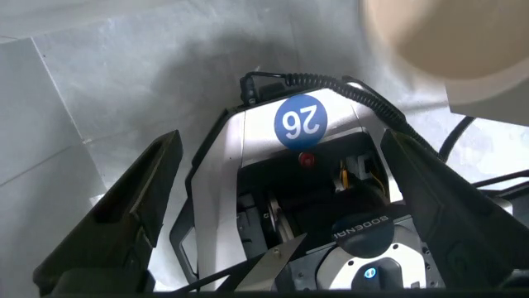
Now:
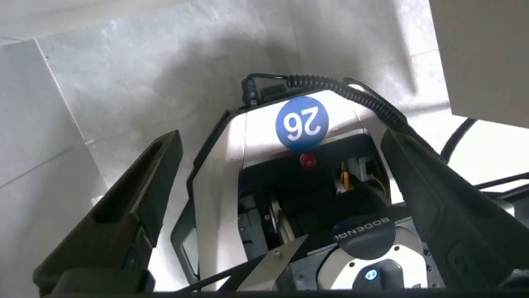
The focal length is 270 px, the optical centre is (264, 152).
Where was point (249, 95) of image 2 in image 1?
[247, 94]
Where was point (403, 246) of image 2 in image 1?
[402, 244]
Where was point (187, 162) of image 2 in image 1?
[186, 161]
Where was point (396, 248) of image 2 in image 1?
[395, 247]
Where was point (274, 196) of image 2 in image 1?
[273, 195]
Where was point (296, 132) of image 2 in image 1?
[294, 130]
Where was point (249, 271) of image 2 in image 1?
[248, 270]
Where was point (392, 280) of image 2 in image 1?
[391, 278]
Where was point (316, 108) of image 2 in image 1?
[314, 107]
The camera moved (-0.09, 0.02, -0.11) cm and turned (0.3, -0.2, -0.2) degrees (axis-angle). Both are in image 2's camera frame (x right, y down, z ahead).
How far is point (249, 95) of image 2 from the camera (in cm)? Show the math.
Match in image 1: (247, 94)
Lens distortion: small
Without the rotation = (247, 94) rotated by (-0.3, 0.2, 0.2) degrees = (248, 95)
Disparity in x = 248 − 249 = -1 px, too small to triangulate
Depth ≈ 48.2 cm
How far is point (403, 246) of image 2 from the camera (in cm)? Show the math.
Match in image 1: (402, 244)
Lens distortion: small
Without the rotation = (402, 244) rotated by (-0.3, 0.2, 0.2) degrees = (403, 246)
Disparity in x = 403 − 403 = 0 px, too small to triangulate
Depth ≈ 31.8 cm
